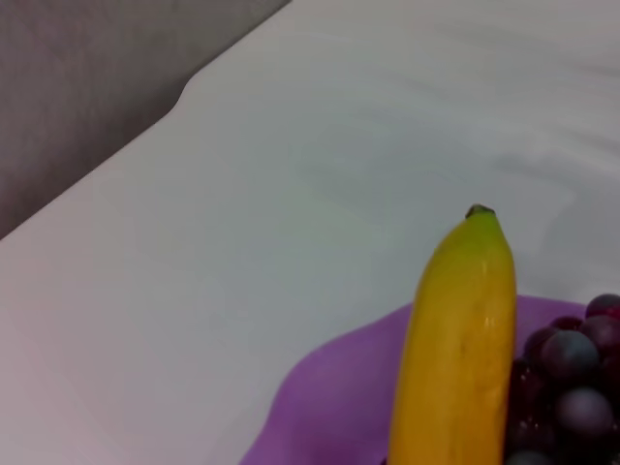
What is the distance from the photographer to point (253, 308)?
357 mm

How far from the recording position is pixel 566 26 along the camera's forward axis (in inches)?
18.15

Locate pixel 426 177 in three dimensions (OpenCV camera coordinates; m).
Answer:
(0.082, -0.038, 0.392)

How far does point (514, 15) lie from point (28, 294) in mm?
430

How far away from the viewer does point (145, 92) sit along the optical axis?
1.680 feet

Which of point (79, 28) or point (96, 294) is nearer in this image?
point (96, 294)

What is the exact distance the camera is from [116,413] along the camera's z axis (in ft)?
1.091

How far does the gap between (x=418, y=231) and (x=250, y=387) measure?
138 millimetres

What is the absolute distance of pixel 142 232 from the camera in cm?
42.4

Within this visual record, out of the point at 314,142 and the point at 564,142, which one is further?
the point at 314,142

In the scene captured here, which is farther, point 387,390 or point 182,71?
point 182,71

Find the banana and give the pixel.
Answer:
(455, 339)

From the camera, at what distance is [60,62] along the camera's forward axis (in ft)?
1.480

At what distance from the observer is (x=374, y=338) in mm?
319

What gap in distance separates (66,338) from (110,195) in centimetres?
12.7

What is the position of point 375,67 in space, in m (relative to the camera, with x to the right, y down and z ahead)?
(0.059, -0.138, 0.485)

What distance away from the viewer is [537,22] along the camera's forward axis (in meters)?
0.473

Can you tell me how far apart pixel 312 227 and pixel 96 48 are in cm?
23.2
